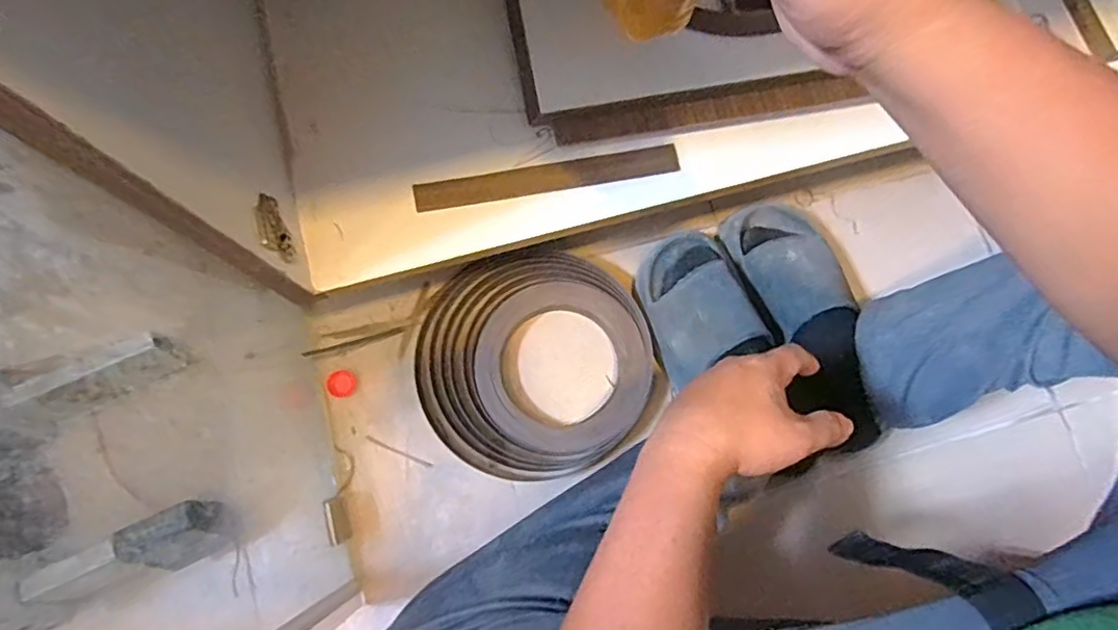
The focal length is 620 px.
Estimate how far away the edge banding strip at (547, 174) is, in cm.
58.7
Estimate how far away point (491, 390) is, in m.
0.64
